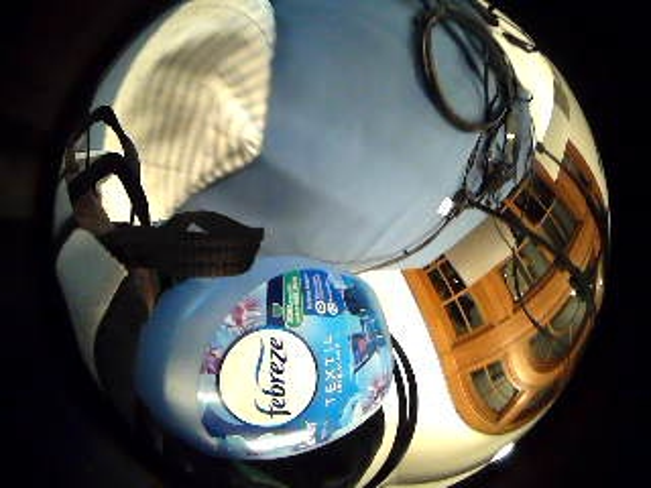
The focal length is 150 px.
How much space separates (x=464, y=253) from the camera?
83.4 cm

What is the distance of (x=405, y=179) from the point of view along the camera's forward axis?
6.87 inches

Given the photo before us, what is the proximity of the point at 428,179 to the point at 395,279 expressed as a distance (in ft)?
5.229

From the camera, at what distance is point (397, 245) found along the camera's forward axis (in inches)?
10.98

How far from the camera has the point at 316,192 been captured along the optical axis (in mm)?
170

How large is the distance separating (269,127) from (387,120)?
11.2 centimetres

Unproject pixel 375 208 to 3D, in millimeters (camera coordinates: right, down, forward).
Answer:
(60, -36, 201)

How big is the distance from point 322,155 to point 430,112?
128 millimetres

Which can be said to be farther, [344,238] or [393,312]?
[393,312]

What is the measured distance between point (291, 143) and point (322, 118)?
3.6 cm

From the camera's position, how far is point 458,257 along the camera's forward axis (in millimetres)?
860

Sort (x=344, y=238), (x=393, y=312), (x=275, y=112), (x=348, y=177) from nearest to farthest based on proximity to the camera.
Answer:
(x=275, y=112) < (x=348, y=177) < (x=344, y=238) < (x=393, y=312)

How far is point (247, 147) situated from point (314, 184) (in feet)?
0.255

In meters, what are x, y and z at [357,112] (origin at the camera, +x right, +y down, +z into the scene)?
(0.024, -0.110, 0.113)

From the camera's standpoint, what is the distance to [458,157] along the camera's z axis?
15.9 centimetres

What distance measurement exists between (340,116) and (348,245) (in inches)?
7.15

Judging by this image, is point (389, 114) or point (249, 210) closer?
point (389, 114)

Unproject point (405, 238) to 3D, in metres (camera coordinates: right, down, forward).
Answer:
(0.141, 0.007, 0.269)

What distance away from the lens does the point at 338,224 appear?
21.2 centimetres

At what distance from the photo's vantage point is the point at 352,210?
0.197 metres

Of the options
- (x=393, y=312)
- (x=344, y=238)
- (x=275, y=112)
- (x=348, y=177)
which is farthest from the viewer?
(x=393, y=312)

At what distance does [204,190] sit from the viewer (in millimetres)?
138
